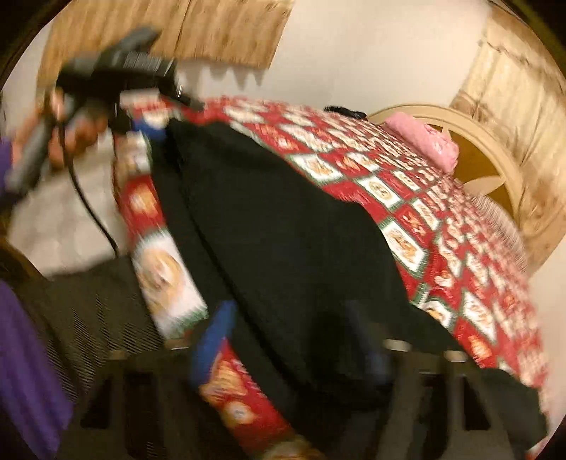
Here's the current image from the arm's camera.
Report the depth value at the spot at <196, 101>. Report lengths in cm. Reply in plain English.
That's 16.1 cm.
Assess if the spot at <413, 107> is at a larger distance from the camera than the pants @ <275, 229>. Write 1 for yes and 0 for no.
1
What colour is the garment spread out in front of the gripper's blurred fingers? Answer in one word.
Black
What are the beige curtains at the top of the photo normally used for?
They are normally used to cover a window and block light or views.
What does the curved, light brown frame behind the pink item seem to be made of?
It seems to be made of wood.
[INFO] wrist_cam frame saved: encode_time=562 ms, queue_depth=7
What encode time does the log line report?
The log line reports an encode time of 562 ms.
